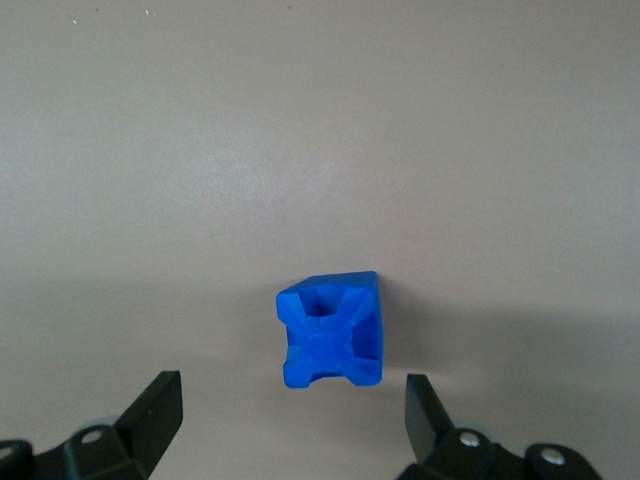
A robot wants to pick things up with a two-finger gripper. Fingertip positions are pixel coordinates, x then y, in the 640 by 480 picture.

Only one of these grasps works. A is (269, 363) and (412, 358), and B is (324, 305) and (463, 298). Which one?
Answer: A

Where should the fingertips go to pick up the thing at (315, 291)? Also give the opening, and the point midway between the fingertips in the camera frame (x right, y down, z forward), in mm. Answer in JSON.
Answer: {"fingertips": [[268, 328], [401, 322]], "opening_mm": 72, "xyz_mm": [5, 46, 207]}

